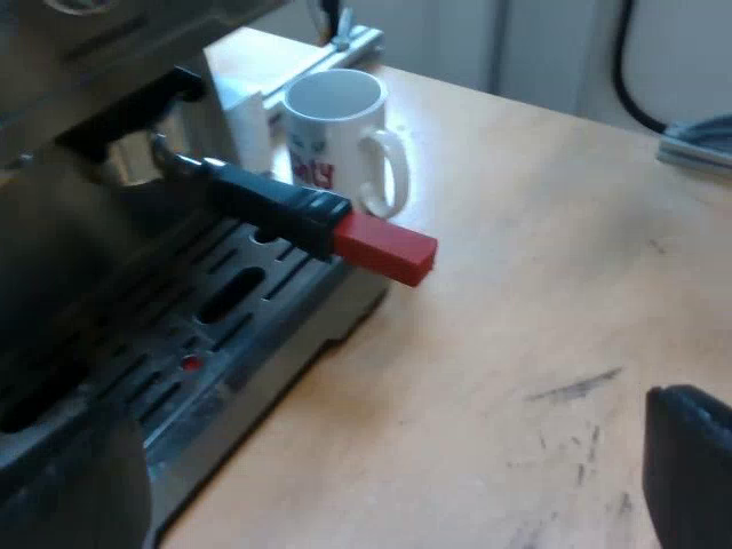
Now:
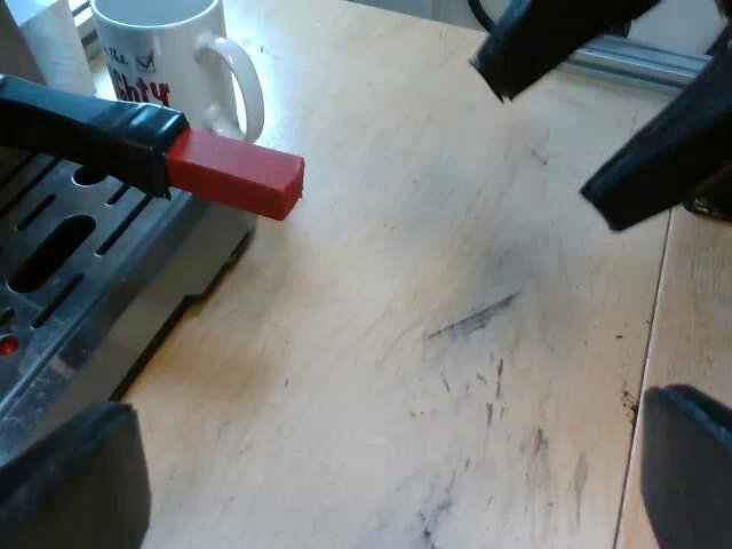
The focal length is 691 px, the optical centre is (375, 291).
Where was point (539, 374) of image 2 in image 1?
[631, 445]
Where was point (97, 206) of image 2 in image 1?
[269, 261]
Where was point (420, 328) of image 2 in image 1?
[525, 390]
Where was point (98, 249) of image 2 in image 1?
[266, 295]
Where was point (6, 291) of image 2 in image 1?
[193, 321]
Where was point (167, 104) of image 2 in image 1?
[332, 183]
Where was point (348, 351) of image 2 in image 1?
[457, 403]
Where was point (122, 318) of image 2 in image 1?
[278, 351]
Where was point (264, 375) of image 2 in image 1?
[384, 414]
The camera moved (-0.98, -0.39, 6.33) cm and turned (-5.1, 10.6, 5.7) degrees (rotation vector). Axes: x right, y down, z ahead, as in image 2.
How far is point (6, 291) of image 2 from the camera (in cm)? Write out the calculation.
Match in image 1: (193, 321)
Lens distortion: small
Without the rotation = (193, 321) rotated by (5.1, -10.6, -5.7) degrees = (49, 285)
Disparity in x = 49 - 6 = 43 px
Pixels from centre = 49 - 375 = -326 px
Depth = (focal length × move right - pixels from centre × move ahead) / disparity = (691 × (-0.98) - (-326) × 6.33) / 43 = (-677.18 - (-2063.58)) / 43 = 1386.4 / 43 = 32.2 cm
